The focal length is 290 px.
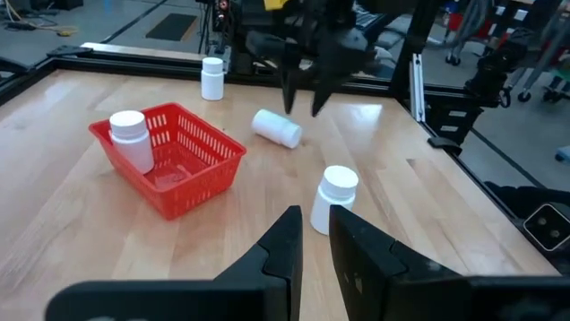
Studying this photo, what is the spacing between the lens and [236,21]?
55.3 cm

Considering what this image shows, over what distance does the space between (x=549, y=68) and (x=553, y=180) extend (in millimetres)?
2152

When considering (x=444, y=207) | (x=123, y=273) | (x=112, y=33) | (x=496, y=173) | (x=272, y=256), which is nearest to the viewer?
(x=272, y=256)

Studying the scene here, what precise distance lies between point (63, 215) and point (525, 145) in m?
3.009

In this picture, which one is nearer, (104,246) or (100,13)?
(104,246)

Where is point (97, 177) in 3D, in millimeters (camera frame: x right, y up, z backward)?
(-227, -20, -349)

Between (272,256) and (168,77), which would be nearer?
(272,256)

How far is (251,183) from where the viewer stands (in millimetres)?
378

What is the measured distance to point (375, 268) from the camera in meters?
0.063

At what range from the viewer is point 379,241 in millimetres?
74

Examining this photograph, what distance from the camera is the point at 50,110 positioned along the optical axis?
17.84 inches

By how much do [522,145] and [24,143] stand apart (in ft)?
9.843

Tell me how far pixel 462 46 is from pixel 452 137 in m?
3.724

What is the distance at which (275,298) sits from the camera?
42 mm

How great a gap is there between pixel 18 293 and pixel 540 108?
4228 millimetres

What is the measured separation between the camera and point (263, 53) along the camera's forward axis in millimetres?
338

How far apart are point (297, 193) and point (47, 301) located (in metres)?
0.261

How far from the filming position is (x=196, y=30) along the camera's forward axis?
11.499 ft

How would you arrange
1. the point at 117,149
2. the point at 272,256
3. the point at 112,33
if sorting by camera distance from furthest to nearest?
the point at 112,33 > the point at 117,149 > the point at 272,256

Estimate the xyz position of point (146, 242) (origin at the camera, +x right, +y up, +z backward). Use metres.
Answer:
(-0.137, -0.081, -0.285)

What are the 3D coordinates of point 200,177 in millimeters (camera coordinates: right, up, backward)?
(-87, -17, -299)

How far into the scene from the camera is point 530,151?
2263mm

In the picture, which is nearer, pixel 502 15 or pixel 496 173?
pixel 496 173
